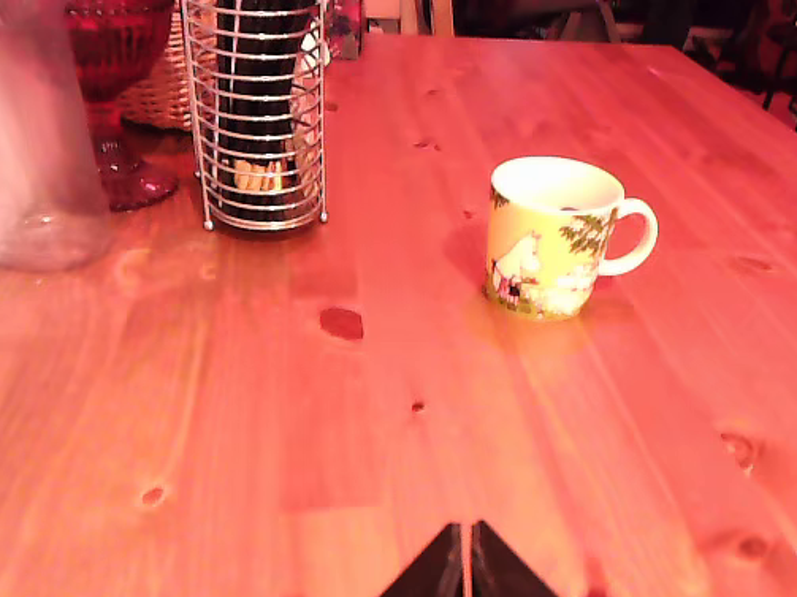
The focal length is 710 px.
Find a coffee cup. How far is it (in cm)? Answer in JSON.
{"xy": [550, 238], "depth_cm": 41.5}
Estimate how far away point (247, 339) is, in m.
0.420
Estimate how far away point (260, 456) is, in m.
0.347
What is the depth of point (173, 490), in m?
0.327
